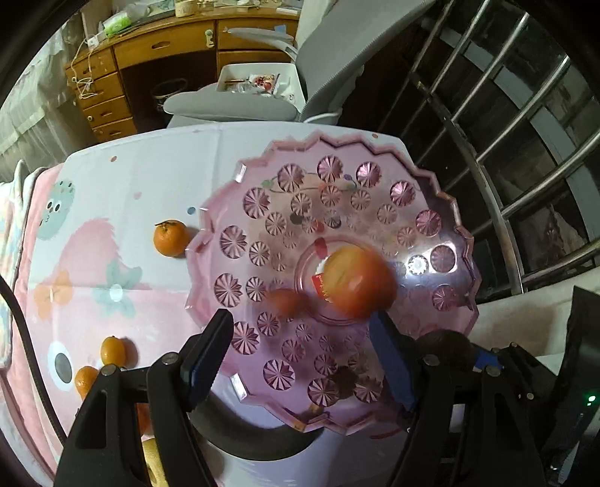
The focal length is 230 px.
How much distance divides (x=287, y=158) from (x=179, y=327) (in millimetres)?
206

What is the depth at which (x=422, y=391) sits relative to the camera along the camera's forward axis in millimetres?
61

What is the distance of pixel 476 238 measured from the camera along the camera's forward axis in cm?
33.9

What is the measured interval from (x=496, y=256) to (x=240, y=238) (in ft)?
1.32

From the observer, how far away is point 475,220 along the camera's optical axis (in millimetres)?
339

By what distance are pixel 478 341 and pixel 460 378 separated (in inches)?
9.64

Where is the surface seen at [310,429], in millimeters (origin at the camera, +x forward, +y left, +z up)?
(134, -9, -129)

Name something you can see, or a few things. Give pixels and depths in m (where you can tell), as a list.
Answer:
- scalloped pink plastic plate (443, 209): 0.227 m
- blurred red-orange apple (357, 281)
- grey chair (240, 100): 0.314 m
- tangerine (171, 238): 0.208 m
- smaller reddish fruit (284, 301)
- printed tablecloth (149, 180): 0.258 m

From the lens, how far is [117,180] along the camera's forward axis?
0.25 metres

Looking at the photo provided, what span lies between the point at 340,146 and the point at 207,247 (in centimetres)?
17.0

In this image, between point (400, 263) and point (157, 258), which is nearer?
point (157, 258)

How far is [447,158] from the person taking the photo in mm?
391

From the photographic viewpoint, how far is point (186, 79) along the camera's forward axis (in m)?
0.98

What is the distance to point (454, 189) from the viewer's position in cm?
38.7

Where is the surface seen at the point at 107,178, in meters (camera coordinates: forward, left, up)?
(0.248, 0.291, 0.116)

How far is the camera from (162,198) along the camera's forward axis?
0.25 metres

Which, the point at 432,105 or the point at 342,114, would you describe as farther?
the point at 342,114
